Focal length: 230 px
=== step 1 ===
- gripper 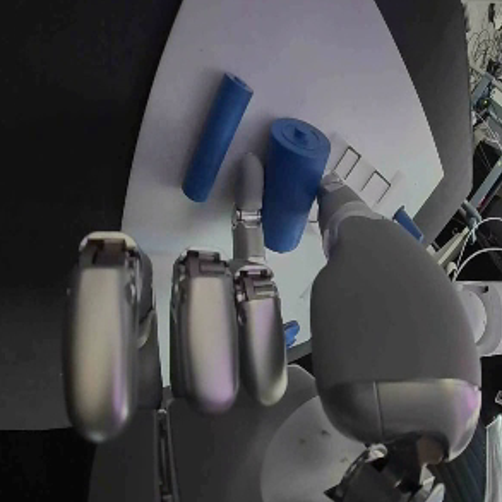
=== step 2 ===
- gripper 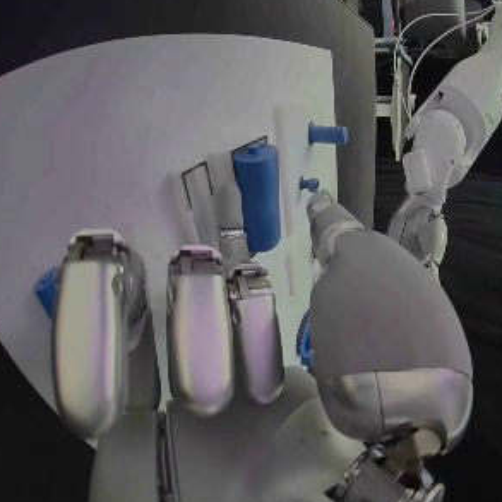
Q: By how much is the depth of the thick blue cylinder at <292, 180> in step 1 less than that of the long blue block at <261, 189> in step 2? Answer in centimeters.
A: 3.9 centimetres
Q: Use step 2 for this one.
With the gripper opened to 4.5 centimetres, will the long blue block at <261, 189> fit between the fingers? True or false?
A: true
